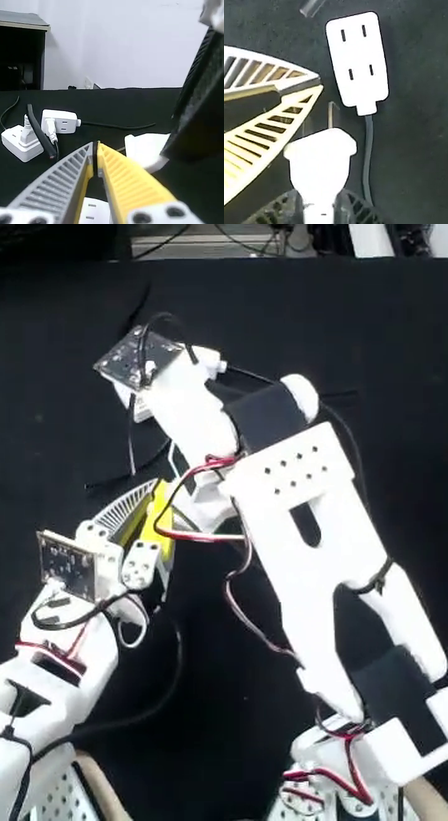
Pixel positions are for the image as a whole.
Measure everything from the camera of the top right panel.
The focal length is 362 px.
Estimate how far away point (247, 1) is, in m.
0.213
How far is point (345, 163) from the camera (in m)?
0.130
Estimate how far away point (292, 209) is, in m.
0.121
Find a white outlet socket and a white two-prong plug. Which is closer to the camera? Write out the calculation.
White outlet socket: pixel (358, 54), depth ≈ 20.5 cm
White two-prong plug: pixel (319, 157), depth ≈ 12.8 cm
Depths: 12.8 < 20.5
Answer: white two-prong plug
